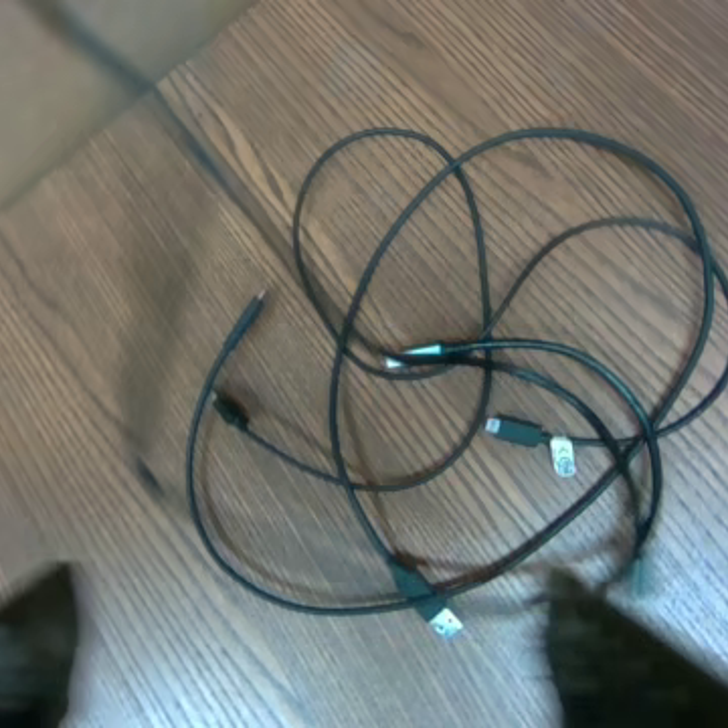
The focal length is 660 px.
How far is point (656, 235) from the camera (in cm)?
35.5
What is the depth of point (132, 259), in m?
0.423
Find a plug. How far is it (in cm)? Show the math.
Location: (411, 585)
Endpoints: (392, 561), (456, 633)
Span in the image = √((456 - 392)² + (633 - 561)²) = 96 px
Physical span ≈ 4.8 cm
Distance from the camera = focal length × physical span / span in the image = 660 × 4.8 / 96 = 33.0 cm
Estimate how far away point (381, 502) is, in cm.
36.1
